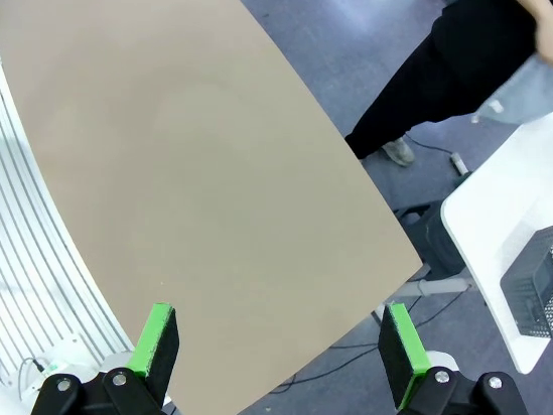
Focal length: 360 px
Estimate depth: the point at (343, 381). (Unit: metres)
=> 1.57 metres
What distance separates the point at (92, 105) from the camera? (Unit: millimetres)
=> 675 millimetres
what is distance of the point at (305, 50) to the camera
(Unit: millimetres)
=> 1956 millimetres
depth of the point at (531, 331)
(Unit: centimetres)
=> 79 centimetres
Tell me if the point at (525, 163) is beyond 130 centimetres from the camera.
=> no
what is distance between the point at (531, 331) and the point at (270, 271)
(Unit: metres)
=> 0.75 metres
